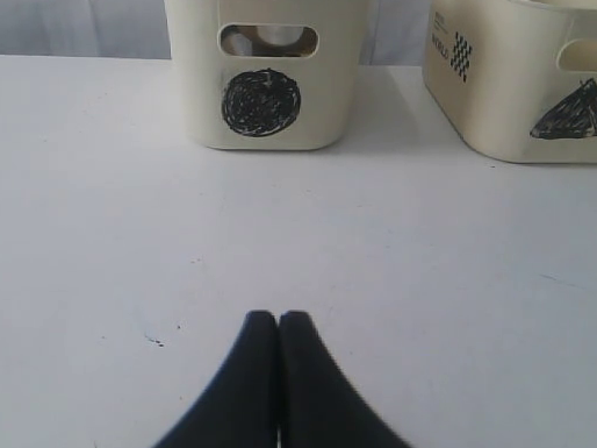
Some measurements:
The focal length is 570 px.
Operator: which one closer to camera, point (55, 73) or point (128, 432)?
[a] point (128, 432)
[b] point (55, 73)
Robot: a
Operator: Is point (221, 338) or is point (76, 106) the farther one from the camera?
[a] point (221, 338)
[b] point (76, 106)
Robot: b
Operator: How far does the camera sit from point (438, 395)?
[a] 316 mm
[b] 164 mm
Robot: a
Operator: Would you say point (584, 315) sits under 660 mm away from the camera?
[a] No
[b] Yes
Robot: b
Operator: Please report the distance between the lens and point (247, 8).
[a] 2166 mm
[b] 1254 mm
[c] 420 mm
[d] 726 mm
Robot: c
